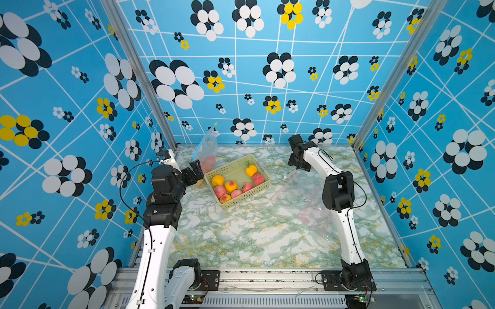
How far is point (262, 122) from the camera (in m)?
1.140
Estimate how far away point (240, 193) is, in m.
0.929
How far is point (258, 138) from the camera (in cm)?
125.4
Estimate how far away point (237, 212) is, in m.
0.943
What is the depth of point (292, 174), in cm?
107.8
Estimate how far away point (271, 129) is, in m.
1.188
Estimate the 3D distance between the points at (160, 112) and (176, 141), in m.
0.243
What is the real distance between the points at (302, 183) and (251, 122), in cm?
46.7
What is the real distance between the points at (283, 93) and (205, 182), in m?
0.615
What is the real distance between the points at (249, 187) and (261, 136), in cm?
40.3
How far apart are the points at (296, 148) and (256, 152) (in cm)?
40.4
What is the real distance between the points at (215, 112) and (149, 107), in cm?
34.1
